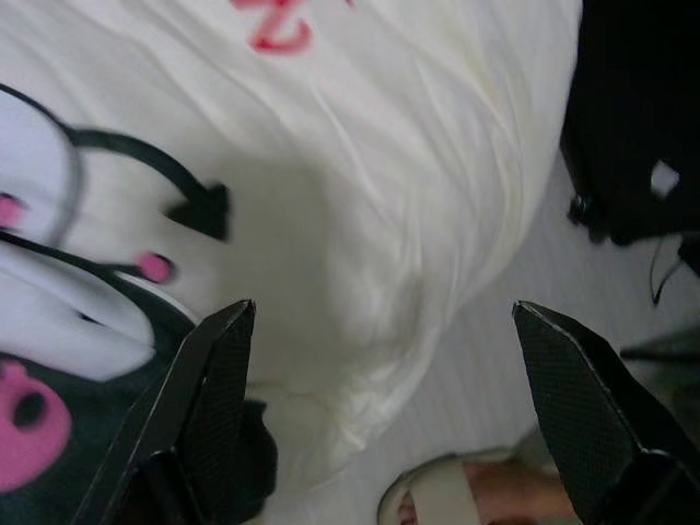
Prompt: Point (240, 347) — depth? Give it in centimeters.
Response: 10 cm

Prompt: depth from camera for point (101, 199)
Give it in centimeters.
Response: 14 cm

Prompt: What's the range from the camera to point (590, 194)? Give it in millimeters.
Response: 867 mm

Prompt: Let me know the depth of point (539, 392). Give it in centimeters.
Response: 10 cm

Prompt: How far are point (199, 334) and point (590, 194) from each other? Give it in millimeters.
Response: 939 mm

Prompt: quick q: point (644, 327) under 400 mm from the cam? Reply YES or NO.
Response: NO

